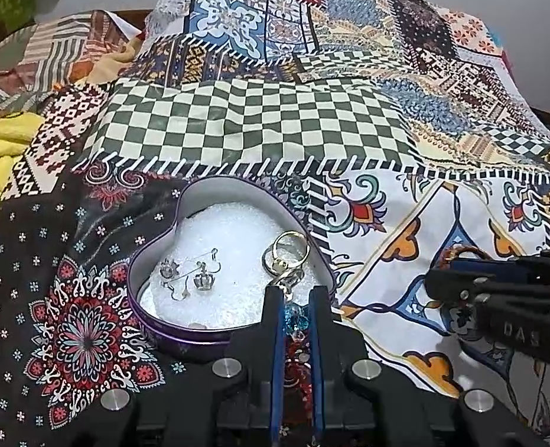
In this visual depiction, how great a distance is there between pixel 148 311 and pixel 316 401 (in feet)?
0.355

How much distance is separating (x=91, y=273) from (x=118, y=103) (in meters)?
0.148

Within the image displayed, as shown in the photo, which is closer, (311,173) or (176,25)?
(311,173)

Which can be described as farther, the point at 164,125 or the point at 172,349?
the point at 164,125

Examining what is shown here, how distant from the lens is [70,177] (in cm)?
22.5

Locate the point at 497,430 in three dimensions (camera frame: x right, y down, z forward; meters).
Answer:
(0.044, 0.043, 0.054)

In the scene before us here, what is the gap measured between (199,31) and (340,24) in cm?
25.7

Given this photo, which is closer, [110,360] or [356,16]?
[110,360]

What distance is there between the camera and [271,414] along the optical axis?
0.072 m

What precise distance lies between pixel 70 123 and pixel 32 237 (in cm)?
13.1

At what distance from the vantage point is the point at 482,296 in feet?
0.492

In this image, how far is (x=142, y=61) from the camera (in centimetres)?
45.2

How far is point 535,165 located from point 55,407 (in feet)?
1.383

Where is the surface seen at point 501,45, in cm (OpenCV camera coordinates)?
(53.3, -41.9, 66.3)

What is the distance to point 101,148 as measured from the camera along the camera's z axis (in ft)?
0.761

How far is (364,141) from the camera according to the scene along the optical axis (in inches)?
10.19

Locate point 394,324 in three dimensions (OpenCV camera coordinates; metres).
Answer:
(0.067, 0.058, 0.193)

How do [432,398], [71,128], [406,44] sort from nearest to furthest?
[432,398], [71,128], [406,44]

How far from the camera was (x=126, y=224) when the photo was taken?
8.35 inches

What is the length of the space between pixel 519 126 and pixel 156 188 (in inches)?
22.57

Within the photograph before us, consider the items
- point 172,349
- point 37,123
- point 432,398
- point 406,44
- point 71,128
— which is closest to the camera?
point 432,398

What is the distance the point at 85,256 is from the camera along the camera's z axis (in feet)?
0.640

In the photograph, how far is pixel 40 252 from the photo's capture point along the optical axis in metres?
0.197
